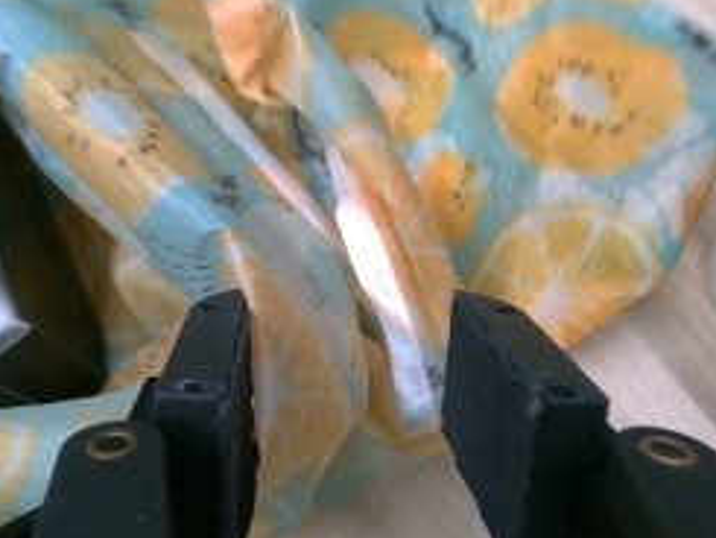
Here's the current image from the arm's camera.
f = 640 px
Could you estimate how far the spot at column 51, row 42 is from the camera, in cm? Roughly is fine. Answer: It's 14 cm away.
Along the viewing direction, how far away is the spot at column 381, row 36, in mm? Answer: 191 mm or so.
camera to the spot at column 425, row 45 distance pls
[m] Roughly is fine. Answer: 0.19 m or so.
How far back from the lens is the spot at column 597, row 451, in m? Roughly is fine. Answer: Close to 0.07 m.
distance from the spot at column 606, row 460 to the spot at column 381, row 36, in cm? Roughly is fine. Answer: The distance is about 15 cm.
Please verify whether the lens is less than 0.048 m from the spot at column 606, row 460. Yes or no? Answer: No
